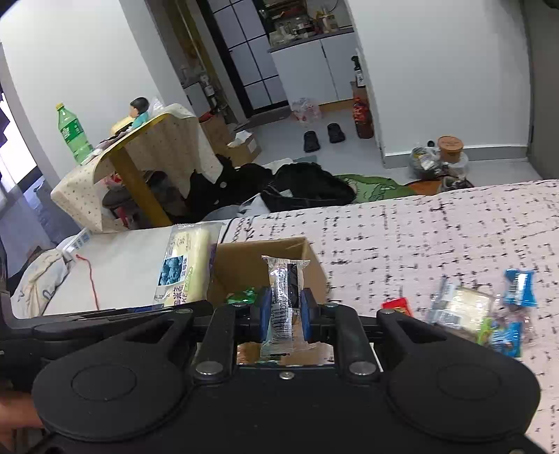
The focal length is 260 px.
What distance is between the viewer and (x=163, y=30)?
2.10 m

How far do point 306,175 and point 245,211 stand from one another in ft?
1.07

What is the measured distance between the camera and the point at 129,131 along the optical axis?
666 mm

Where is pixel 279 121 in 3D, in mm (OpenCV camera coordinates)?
(-78, -1141, 2574)

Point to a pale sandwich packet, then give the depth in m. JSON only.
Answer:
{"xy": [468, 308], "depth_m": 0.227}

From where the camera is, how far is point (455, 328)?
0.22 metres

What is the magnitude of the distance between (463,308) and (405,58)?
3.848 ft

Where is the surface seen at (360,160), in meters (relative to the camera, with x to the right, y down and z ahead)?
(0.440, -0.419, 1.481)

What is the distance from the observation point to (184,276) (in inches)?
8.14

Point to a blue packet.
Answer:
(518, 287)

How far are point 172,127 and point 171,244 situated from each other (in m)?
0.95

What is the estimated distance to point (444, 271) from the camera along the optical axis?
0.975 ft

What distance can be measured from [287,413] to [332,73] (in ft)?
8.36

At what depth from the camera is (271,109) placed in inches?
116.69

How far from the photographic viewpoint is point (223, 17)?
220.6 cm

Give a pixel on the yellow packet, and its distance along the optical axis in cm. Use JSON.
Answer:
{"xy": [182, 265], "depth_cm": 21.5}

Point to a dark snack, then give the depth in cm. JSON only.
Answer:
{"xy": [284, 300], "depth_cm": 13.2}

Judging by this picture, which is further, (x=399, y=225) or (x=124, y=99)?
(x=124, y=99)

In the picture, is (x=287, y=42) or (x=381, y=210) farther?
(x=287, y=42)

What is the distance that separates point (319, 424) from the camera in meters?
0.04

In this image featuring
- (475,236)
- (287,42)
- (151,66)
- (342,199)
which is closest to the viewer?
(475,236)

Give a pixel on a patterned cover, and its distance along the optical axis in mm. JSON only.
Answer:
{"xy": [419, 238], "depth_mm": 353}
